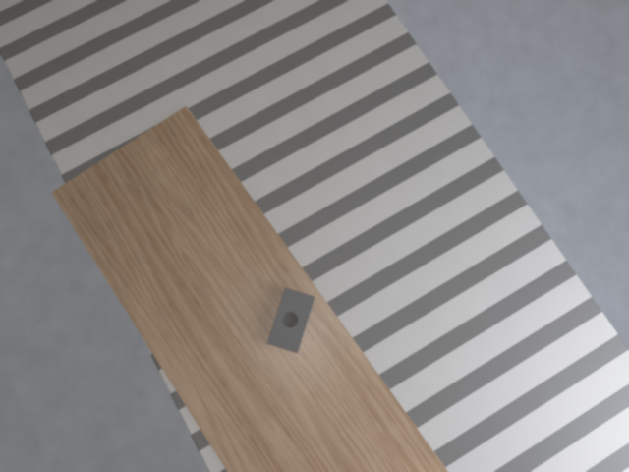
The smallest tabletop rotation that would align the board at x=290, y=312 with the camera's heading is 18 degrees.
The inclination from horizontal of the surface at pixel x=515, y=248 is 0 degrees.
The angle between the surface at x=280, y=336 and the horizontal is 0 degrees.
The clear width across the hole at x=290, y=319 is 2 cm.
